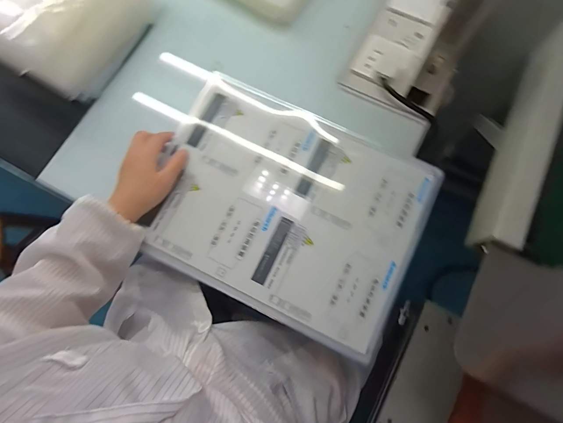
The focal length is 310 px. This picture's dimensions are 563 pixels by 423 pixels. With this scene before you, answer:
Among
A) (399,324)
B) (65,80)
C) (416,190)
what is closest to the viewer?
(416,190)

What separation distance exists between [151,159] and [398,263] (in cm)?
37.0

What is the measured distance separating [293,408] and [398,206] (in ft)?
1.003

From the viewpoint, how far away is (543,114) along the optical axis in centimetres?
47.2

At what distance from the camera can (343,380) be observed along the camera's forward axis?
50.5 centimetres

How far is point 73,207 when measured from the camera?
0.385m

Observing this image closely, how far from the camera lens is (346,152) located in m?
0.463

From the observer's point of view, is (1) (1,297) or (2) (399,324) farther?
(2) (399,324)

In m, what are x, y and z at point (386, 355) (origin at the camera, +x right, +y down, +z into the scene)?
(0.264, 0.361, 0.776)

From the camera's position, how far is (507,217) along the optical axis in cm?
43.1

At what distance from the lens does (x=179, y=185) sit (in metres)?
0.453

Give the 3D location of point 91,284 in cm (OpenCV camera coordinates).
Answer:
(-23.7, 9.1, 38.6)

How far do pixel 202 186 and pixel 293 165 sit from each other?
137 millimetres

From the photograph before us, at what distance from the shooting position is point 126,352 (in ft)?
0.927

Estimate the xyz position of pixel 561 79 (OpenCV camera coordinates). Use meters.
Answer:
(0.433, -0.205, 0.479)

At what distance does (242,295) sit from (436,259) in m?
0.580

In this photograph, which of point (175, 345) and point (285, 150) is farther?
point (285, 150)

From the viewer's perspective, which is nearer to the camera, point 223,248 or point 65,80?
point 223,248

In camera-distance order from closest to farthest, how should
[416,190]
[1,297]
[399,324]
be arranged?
[1,297], [416,190], [399,324]

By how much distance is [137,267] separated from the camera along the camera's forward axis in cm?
55.4

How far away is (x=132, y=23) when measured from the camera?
21.08 inches

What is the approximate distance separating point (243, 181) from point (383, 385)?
1.972ft

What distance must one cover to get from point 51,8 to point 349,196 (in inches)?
19.78
